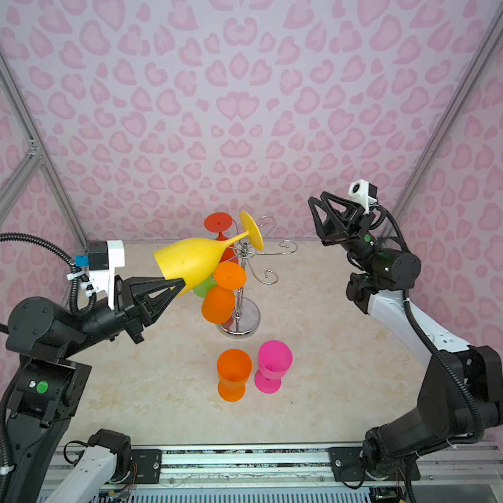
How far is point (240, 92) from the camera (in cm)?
85.9
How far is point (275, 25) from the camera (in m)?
0.754
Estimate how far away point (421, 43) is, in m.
0.774
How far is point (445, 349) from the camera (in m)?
0.470
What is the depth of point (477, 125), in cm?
82.3
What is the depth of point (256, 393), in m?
0.863
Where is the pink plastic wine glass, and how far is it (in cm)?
(274, 356), 76.1 cm
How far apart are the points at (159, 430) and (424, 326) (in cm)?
65.5
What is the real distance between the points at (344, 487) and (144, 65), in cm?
112.4
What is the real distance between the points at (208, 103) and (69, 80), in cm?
37.2
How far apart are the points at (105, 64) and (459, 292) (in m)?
1.152
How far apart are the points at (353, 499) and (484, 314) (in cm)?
57.2
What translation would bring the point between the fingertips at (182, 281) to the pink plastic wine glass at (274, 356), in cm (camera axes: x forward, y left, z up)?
27.7, -19.2, -19.5
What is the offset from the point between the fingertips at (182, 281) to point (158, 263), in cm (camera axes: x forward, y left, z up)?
-1.0, 3.4, 2.7
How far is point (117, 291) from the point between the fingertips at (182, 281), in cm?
9.6
